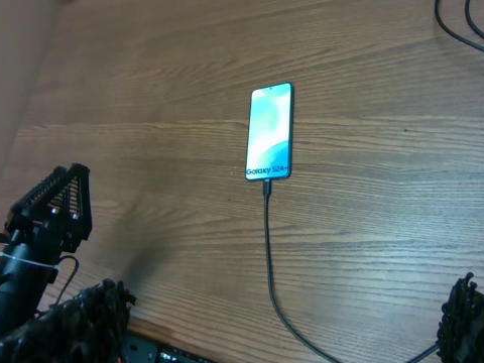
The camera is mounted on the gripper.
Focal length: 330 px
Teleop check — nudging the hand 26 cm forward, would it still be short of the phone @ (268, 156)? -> yes
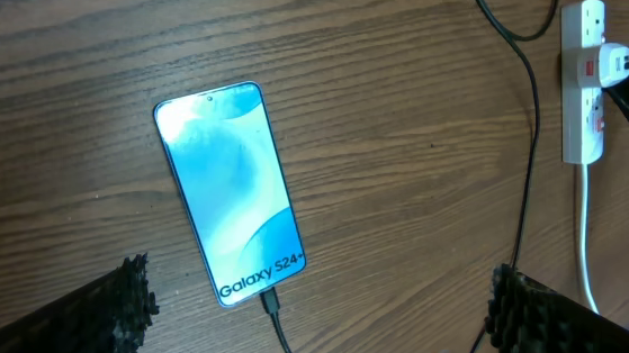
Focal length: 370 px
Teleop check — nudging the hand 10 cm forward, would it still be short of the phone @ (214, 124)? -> yes
